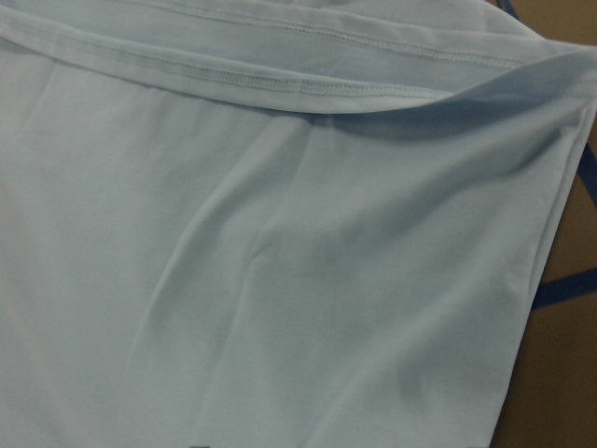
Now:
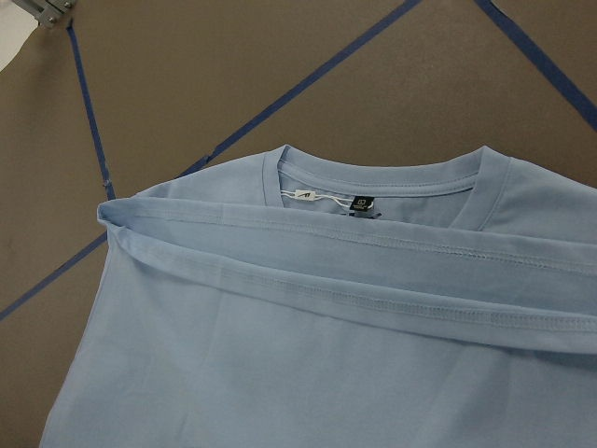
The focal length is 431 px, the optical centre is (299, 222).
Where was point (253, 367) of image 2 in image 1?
[69, 135]
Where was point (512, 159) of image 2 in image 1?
out of view
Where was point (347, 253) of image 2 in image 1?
[187, 26]
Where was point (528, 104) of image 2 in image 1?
out of view
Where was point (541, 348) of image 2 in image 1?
[339, 114]
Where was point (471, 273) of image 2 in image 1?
[297, 48]
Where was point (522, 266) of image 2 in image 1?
[345, 42]
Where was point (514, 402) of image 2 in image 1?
[303, 166]
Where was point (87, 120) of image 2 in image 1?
out of view
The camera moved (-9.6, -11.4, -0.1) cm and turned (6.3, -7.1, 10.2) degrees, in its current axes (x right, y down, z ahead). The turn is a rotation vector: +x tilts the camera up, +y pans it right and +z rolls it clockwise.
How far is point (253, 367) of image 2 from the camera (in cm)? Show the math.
Same point in image 1: (69, 135)
Lens distortion: small
With the camera's turn undone = (69, 135) rotated by (-6.3, 7.1, -10.2) degrees = (129, 221)
Shift in y = 221 − 367 = -146 px
Pixels from centre = 221 − 222 = -1 px
Depth = (focal length × move down − pixels from centre × move ahead) ÷ shift = (431 × (-11.4) − (-1) × (-0.1)) ÷ (-146) = (-4913.4 − 0.1) ÷ (-146) = -4913.5 ÷ (-146) = 33.7 cm
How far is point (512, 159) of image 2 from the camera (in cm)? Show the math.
Same point in image 1: out of view, so can't triangulate
Estimated depth ≈ 28.8 cm
